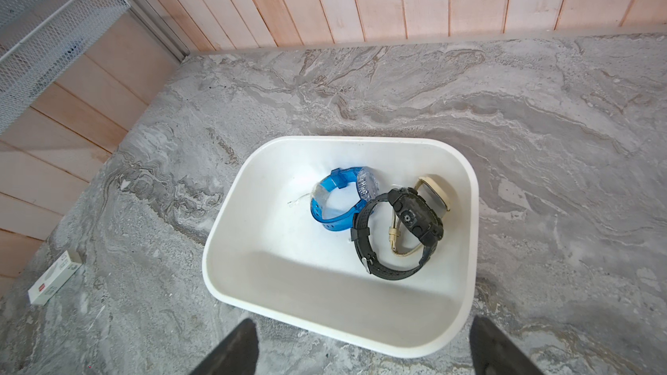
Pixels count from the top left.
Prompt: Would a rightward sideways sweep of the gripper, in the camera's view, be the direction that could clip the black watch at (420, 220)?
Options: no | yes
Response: yes

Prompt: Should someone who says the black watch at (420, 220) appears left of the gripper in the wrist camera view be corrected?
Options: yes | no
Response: yes

